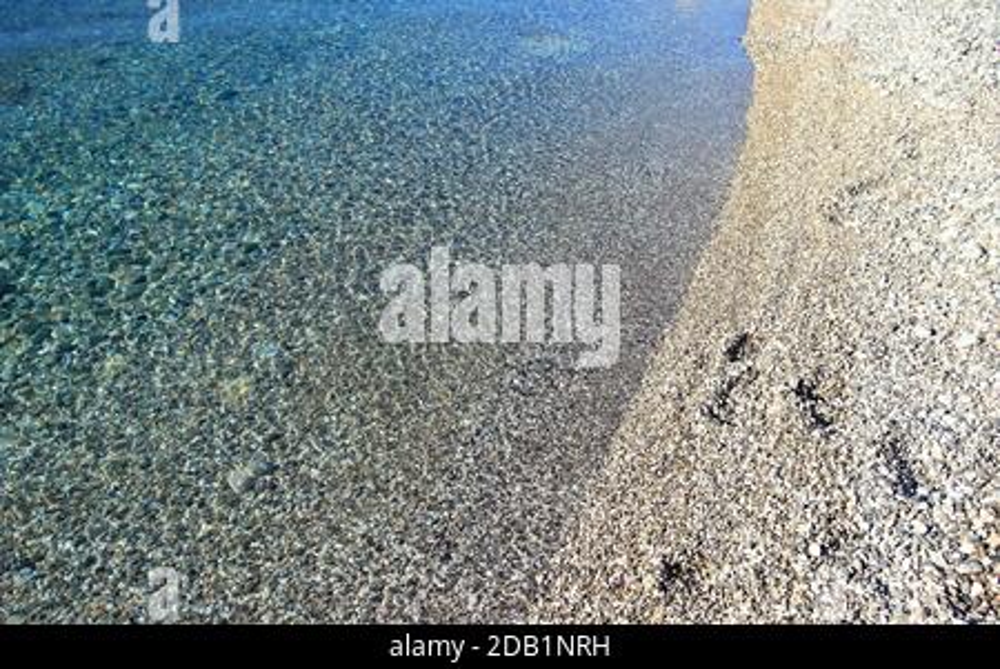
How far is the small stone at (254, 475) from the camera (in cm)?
631.6
